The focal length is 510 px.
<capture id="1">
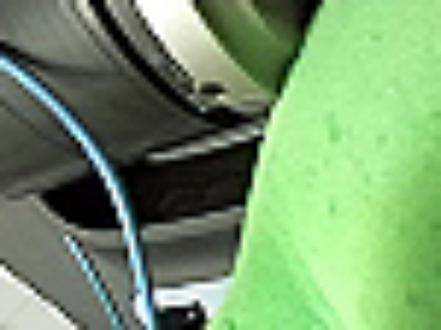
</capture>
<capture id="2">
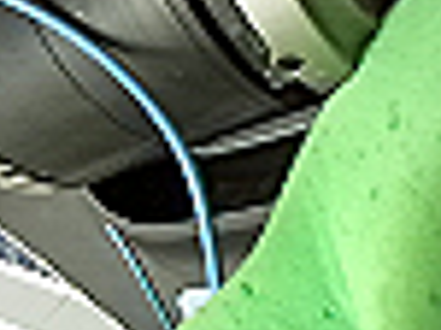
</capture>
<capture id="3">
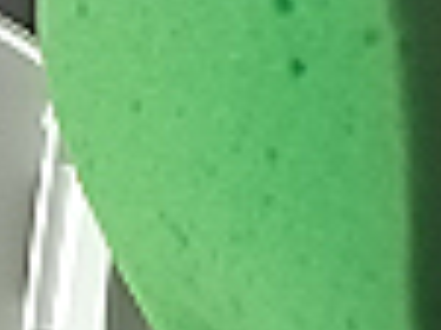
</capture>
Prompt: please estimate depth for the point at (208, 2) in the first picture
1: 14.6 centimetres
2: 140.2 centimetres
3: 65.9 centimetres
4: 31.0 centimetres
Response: 1: 14.6 centimetres

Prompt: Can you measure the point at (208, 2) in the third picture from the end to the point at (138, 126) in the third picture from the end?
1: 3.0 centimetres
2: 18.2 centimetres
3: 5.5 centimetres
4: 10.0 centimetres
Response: 3: 5.5 centimetres

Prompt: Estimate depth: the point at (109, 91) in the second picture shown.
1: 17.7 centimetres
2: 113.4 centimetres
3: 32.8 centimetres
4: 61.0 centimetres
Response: 1: 17.7 centimetres

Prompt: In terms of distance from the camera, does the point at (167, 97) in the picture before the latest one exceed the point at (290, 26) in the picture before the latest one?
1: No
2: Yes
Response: 2: Yes

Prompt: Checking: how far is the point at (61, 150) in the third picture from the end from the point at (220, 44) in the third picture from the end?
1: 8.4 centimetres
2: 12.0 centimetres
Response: 1: 8.4 centimetres

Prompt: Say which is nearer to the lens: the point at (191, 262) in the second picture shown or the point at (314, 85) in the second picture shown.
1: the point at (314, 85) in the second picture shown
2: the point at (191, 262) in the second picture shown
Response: 1: the point at (314, 85) in the second picture shown

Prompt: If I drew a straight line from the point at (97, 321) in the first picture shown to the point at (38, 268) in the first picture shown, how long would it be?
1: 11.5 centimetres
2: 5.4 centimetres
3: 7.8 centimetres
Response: 2: 5.4 centimetres

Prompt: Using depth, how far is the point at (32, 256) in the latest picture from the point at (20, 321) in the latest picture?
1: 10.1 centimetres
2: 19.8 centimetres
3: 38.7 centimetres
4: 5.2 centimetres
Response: 4: 5.2 centimetres

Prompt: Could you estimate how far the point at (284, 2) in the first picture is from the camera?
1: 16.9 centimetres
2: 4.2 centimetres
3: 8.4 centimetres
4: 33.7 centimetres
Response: 1: 16.9 centimetres

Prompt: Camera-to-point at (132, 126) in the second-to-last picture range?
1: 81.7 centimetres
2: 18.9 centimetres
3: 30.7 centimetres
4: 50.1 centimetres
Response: 2: 18.9 centimetres

